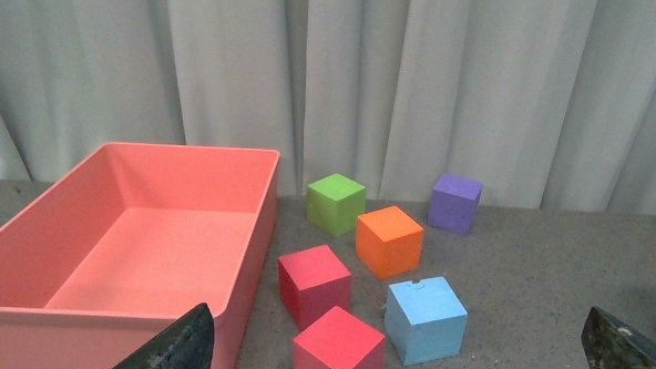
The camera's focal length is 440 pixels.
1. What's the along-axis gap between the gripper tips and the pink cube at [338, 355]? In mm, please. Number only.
198
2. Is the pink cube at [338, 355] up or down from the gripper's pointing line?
down
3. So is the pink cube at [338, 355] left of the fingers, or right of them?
left
